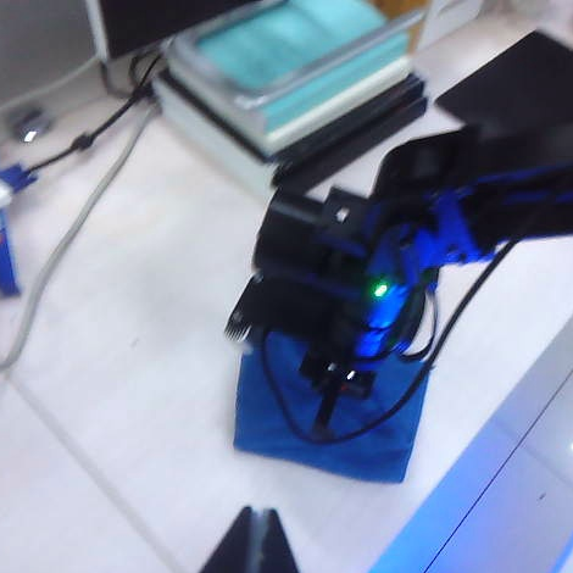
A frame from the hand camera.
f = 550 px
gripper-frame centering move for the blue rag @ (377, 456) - 6 centimeters right and 28 centimeters down.
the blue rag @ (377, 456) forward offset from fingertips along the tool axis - 29 centimeters.
